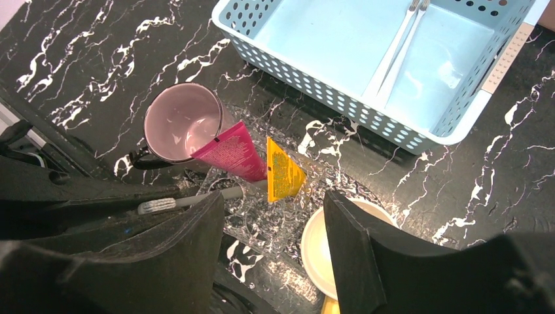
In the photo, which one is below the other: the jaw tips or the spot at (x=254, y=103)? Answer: The jaw tips
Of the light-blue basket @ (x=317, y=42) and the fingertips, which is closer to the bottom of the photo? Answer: The fingertips
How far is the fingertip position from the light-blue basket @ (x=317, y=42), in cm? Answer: Approximately 30.0 cm
